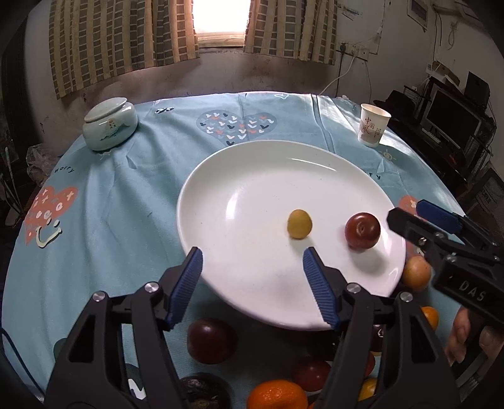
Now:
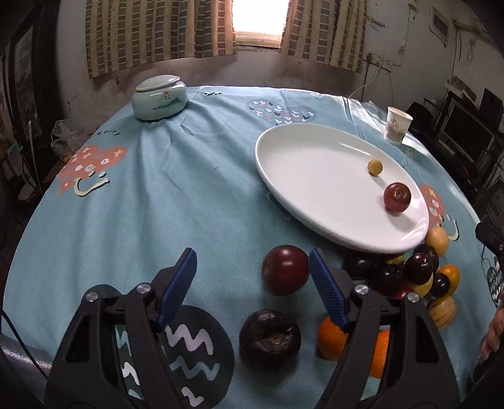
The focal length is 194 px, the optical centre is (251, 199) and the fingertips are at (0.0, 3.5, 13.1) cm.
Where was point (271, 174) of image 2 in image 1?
[201, 222]
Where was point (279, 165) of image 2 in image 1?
[213, 208]
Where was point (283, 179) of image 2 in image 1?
[216, 227]
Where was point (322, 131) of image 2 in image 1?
[275, 148]
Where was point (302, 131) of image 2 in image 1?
[248, 152]
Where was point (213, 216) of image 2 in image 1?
[146, 274]
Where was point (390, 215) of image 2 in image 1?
[354, 253]
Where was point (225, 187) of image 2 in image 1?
[157, 239]
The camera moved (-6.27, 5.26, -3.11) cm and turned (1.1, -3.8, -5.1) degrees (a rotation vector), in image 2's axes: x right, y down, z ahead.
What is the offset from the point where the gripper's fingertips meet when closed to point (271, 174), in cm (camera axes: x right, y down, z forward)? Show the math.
In image 1: (201, 222)
Lens distortion: small
With the camera's turn undone = (201, 222) rotated by (-1.1, 3.8, 5.1) degrees = (212, 221)
Shift in x = 212 - 271 = -59 px
Pixels from centre = 212 - 251 = -39 px
Depth = (focal length * move right - pixels from centre * move ahead) / shift = (194 * (-6.27) - (-39) * (-3.11)) / (-59) = (-1216.38 - 121.29) / (-59) = -1337.67 / (-59) = 22.7 cm
Right of the camera = (x - centre x) * depth / focal length = (271 - 251) * 22.7 / 194 = 2.3 cm
Down from the camera = (y - centre y) * depth / focal length = (174 - 199) * 22.7 / 194 = -2.9 cm
From the fingertips = (right, down, depth) - fingertips = (2.3, -2.9, 22.7) - (0.0, 3.5, 13.1) = (2.3, -6.4, 9.6) cm
Would the fingertips close on that exact spot? no
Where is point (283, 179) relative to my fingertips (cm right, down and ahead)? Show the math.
In image 1: (216, 227)
Lens distortion: small
With the camera's turn undone = (216, 227) rotated by (-1.1, 3.8, 5.1) degrees = (227, 228)
Shift in x = 227 - 283 = -56 px
Pixels from centre = 227 - 251 = -24 px
Depth = (focal length * move right - pixels from centre * move ahead) / shift = (194 * (-6.27) - (-24) * (-3.11)) / (-56) = (-1216.38 - 74.64) / (-56) = -1291.02 / (-56) = 23.1 cm
Right of the camera = (x - centre x) * depth / focal length = (283 - 251) * 23.1 / 194 = 3.8 cm
Down from the camera = (y - centre y) * depth / focal length = (179 - 199) * 23.1 / 194 = -2.4 cm
From the fingertips = (right, down, depth) - fingertips = (3.8, -2.4, 23.1) - (0.0, 3.5, 13.1) = (3.8, -5.9, 10.0) cm
Would the fingertips close on that exact spot? no
